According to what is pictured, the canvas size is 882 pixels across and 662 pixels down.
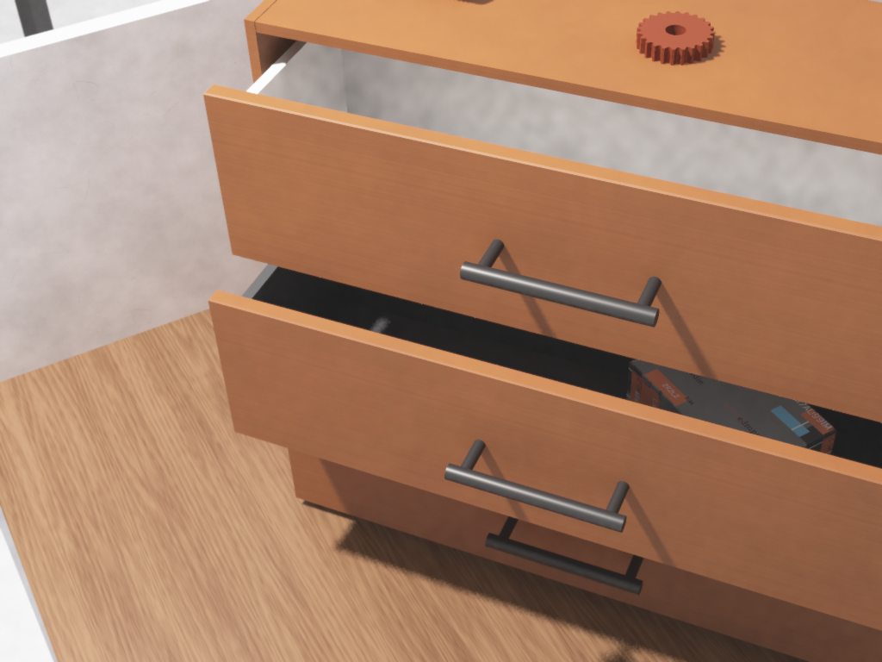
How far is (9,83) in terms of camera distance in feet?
3.562

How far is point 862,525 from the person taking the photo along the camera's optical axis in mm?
787

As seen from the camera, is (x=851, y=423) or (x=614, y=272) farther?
(x=851, y=423)

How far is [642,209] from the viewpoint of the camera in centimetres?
75.2

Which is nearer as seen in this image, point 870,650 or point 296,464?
point 870,650

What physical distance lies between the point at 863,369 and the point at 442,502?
0.386 metres

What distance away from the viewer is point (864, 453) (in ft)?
3.106

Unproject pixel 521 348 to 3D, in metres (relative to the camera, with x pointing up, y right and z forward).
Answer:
(-0.014, 0.062, 1.041)

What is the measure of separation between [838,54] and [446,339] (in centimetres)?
37.5

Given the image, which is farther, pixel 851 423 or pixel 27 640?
pixel 27 640

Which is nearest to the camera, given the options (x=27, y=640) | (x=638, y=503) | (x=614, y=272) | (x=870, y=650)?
(x=614, y=272)

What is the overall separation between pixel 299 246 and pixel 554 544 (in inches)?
12.28

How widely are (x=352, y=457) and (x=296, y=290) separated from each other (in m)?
0.138

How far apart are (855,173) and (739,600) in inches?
12.53

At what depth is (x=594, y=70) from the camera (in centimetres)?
81.7

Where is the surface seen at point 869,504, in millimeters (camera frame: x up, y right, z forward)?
(-100, 246, 775)

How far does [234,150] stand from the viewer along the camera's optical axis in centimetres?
85.4

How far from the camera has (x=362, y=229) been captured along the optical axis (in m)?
0.852

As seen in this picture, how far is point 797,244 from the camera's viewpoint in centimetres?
72.5

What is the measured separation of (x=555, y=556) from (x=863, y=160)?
351 millimetres

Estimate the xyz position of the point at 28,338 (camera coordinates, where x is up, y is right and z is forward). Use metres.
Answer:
(-0.007, -0.379, 1.241)

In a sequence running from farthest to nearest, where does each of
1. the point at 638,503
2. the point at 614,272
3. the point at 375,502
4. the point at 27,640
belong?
1. the point at 27,640
2. the point at 375,502
3. the point at 638,503
4. the point at 614,272

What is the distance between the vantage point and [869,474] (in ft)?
2.512
